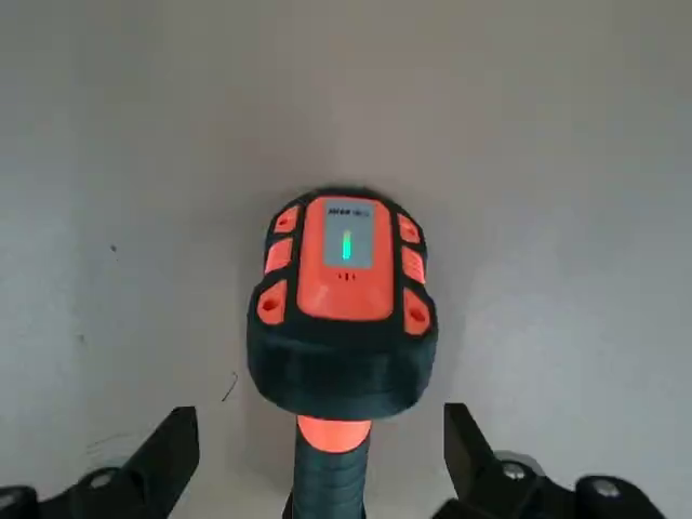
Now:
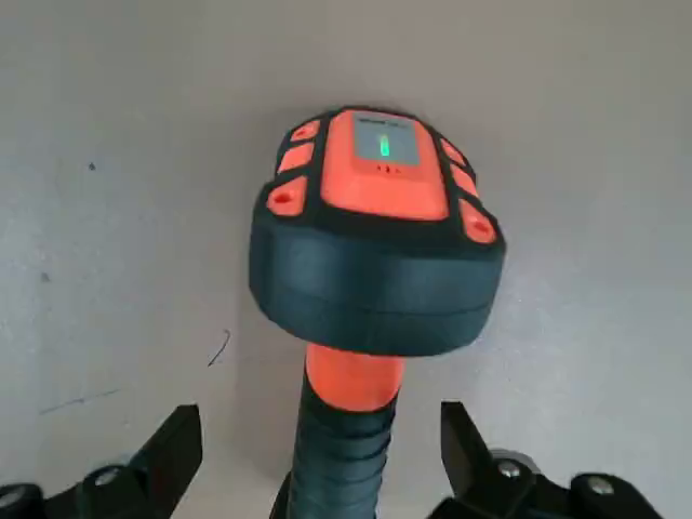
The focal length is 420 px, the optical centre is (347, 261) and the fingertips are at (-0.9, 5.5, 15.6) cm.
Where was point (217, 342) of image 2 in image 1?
[227, 382]
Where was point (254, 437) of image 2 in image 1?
[262, 458]
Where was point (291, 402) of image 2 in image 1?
[290, 435]
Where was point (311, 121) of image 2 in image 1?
[292, 206]
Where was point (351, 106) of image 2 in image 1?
[324, 189]
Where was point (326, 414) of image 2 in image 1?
[314, 456]
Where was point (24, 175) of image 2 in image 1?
[57, 263]
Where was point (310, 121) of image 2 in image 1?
[291, 206]
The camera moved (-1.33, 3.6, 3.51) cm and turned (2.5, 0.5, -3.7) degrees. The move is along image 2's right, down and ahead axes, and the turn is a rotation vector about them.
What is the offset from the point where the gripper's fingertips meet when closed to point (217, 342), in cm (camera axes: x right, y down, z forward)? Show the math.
In image 1: (227, 382)
Lens distortion: small
Corrected for the turn = (227, 382) rotated by (-2.5, -0.5, 3.7) degrees = (213, 394)
Parallax in y = 394 - 342 = 52 px
Pixels from centre = 394 - 261 = 133 px
Depth = (focal length · move down - pixels from centre · move ahead) / parallax = (420 · 3.6 - 133 · 3.51) / 52 = (1512 - 466.83) / 52 = 1045.17 / 52 = 20.1 cm
Right of the camera = (x - centre x) · depth / focal length = (217 - 347) · 20.1 / 420 = -6.2 cm
Down from the camera = (y - centre y) · depth / focal length = (342 - 261) · 20.1 / 420 = 3.9 cm
From the fingertips = (right, down, depth) - fingertips = (-6.2, 3.9, 20.1) - (-0.9, 5.5, 15.6) = (-5.3, -1.6, 4.5) cm
Between the fingers? no
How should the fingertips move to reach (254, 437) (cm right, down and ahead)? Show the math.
In image 1: (262, 458)
Lens distortion: small
Corrected for the turn = (262, 458) rotated by (-2.5, -0.5, 3.7) degrees = (243, 475)
Parallax in y = 475 - 437 = 38 px
Pixels from centre = 475 - 261 = 214 px
Depth = (focal length · move down - pixels from centre · move ahead) / parallax = (420 · 3.6 - 214 · 3.51) / 38 = (1512 - 751.14) / 38 = 760.86 / 38 = 20.0 cm
Right of the camera = (x - centre x) · depth / focal length = (254 - 347) · 20.0 / 420 = -4.4 cm
Down from the camera = (y - centre y) · depth / focal length = (437 - 261) · 20.0 / 420 = 8.4 cm
From the fingertips = (right, down, depth) - fingertips = (-4.4, 8.4, 20.0) - (-0.9, 5.5, 15.6) = (-3.5, 2.9, 4.4) cm
Between the fingers? no
